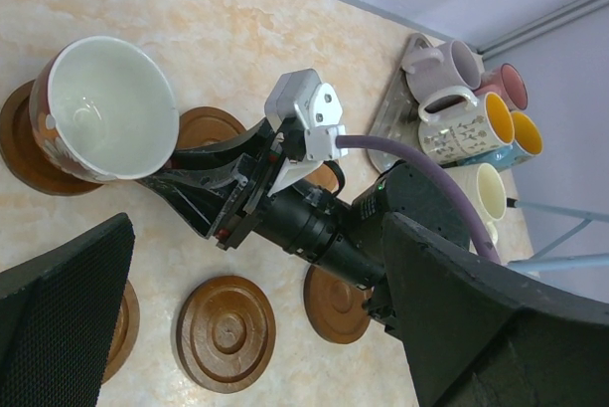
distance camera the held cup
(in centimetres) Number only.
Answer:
38.2
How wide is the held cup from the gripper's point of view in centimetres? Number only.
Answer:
11.2
